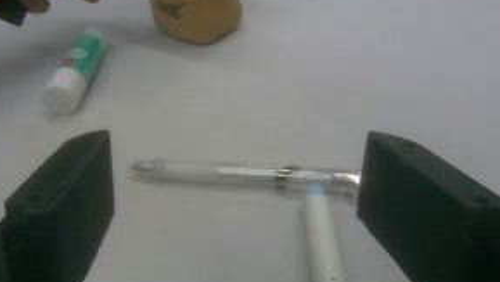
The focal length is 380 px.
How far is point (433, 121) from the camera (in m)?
0.228
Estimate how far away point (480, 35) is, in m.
0.299
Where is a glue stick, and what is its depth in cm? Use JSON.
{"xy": [68, 82], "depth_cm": 26.8}
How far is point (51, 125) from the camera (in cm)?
26.8
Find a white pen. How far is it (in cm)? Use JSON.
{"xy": [289, 177], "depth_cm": 20.4}
